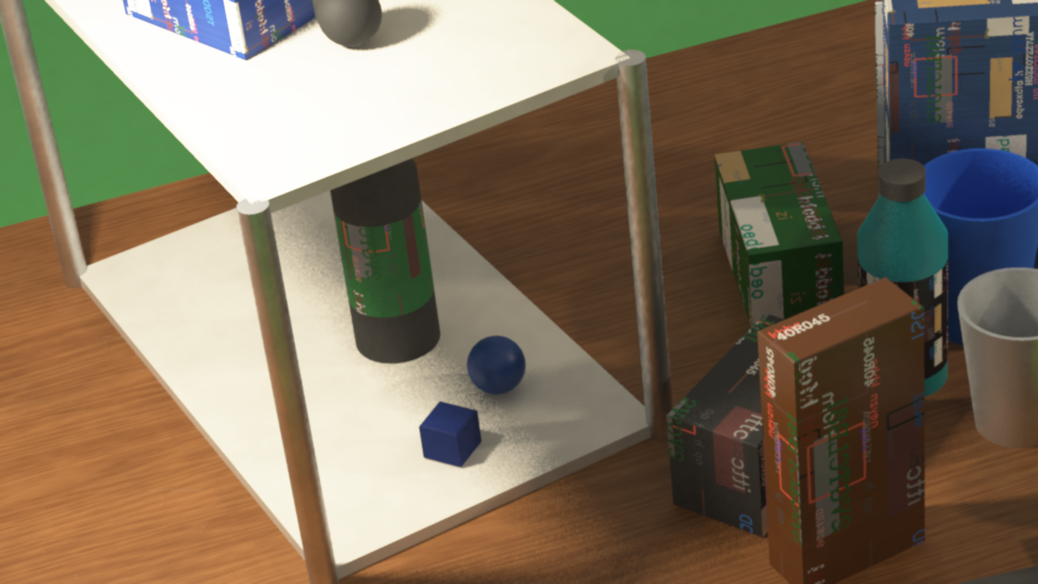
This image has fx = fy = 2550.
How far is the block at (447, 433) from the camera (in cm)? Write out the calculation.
Actual span ~ 4.4 cm
Opposite edges: (419, 426), (481, 442)
Span in pixels = sqrt((481 - 419)**2 + (442 - 426)**2) = 64 px
Depth = focal length * actual span / span in pixels = 2550 * 4.4 / 64 = 175.3 cm
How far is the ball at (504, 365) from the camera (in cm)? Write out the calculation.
Actual span ~ 3.8 cm
Opposite edges: (467, 365), (525, 365)
Span in pixels = 525 - 467 = 58 px
Depth = focal length * actual span / span in pixels = 2550 * 3.8 / 58 = 167.1 cm
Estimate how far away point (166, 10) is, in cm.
159.2
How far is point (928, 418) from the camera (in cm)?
167.5
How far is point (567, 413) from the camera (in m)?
1.701
